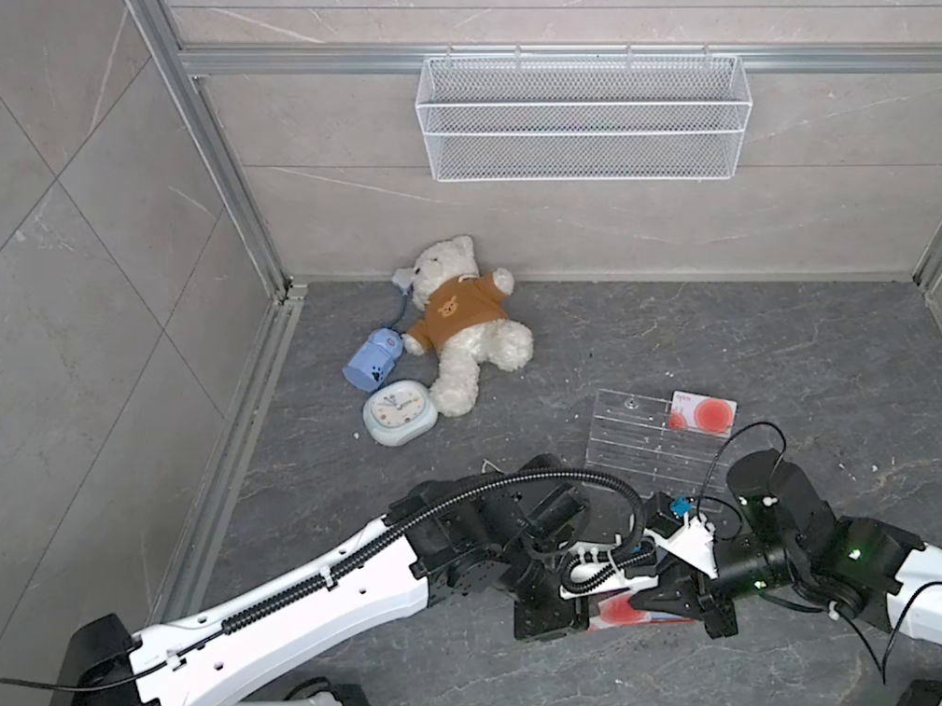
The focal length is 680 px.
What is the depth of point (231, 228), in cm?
112.6
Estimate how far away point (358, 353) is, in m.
1.06
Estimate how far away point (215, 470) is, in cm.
104.6
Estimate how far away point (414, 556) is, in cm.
49.0
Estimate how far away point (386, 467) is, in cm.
99.2
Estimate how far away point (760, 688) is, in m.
0.80
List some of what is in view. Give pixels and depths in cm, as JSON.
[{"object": "clear acrylic card stand", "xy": [631, 428], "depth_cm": 96.9}, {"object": "pink white credit card", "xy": [688, 411], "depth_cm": 94.4}, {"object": "white teddy bear orange shirt", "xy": [460, 323], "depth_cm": 106.7}, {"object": "white wire mesh basket", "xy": [510, 126], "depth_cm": 90.1}, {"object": "blue small bottle", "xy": [370, 366], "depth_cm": 104.6}]
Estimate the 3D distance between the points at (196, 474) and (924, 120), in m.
1.23
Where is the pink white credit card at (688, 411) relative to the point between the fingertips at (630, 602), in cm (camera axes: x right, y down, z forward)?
10.0, -17.6, 23.1
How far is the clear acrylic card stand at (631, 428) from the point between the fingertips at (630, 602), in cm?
29.8
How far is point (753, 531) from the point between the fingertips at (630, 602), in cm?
16.3
